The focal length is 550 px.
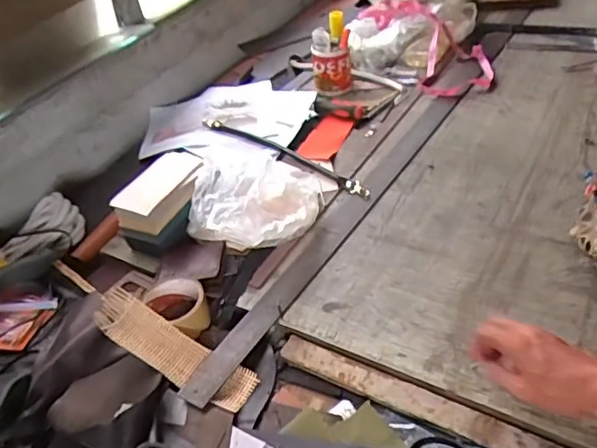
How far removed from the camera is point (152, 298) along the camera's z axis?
0.800 meters

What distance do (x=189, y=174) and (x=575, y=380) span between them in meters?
0.617

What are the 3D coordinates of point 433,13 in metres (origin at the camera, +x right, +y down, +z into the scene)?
(0.318, -0.499, 1.303)

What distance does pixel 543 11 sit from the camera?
1.441m

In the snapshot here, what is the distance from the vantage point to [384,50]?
4.328 feet

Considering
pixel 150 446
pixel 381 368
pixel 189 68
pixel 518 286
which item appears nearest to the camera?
pixel 150 446

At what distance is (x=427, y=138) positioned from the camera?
42.49 inches

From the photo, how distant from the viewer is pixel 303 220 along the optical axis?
0.849m

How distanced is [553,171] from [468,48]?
51.2 centimetres

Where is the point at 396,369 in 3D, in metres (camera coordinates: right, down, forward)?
(0.119, 0.178, 0.674)

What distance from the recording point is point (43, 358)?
73.8cm

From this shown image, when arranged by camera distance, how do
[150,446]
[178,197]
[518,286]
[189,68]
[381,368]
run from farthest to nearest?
[189,68] → [178,197] → [518,286] → [381,368] → [150,446]

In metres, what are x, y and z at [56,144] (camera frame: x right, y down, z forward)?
(-0.482, -0.159, 1.098)

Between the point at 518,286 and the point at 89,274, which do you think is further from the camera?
the point at 89,274

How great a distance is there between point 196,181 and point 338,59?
495 mm

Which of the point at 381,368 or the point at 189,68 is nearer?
the point at 381,368

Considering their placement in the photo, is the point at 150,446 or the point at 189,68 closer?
the point at 150,446

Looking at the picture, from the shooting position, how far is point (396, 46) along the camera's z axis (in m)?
1.322

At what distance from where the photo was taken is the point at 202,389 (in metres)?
0.687

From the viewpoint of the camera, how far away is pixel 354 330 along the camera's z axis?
729mm

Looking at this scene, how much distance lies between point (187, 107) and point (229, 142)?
0.232m

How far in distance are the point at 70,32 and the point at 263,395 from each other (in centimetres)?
92.5

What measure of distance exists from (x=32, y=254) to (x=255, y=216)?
381mm
